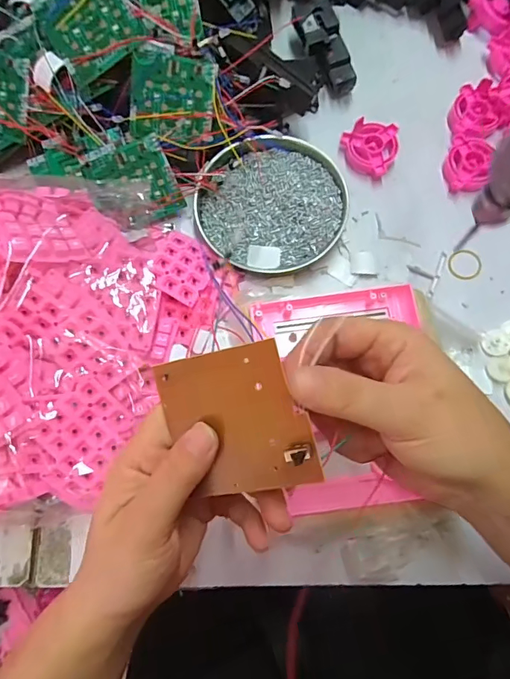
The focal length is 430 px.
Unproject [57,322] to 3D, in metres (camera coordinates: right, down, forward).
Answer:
(-0.147, -0.013, 0.322)

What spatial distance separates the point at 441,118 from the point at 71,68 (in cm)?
34.8

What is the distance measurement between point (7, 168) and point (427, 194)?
1.321 feet

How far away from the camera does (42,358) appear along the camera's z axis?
0.323 metres

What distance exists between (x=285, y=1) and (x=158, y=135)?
0.241m

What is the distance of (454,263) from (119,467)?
337mm

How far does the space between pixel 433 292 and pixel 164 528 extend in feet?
1.001

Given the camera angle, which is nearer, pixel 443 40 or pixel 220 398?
pixel 220 398

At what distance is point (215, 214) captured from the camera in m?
0.400

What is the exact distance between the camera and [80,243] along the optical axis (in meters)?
0.347

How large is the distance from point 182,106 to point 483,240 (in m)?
0.297

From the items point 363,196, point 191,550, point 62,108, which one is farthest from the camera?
point 363,196

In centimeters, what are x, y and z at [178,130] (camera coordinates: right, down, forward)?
(-6.8, -18.5, 38.3)

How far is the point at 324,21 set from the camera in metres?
0.424

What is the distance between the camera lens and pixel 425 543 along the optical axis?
332mm

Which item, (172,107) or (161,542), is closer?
(161,542)

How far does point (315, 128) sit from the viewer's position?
44.0 centimetres

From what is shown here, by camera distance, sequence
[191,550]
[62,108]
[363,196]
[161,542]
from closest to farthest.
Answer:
1. [161,542]
2. [191,550]
3. [62,108]
4. [363,196]

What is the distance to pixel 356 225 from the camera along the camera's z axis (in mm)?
412

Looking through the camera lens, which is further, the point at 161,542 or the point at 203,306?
the point at 203,306

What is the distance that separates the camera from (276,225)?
1.311ft

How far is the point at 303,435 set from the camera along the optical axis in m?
0.204

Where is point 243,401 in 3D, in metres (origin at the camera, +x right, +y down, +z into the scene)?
(-0.006, 0.031, 0.213)
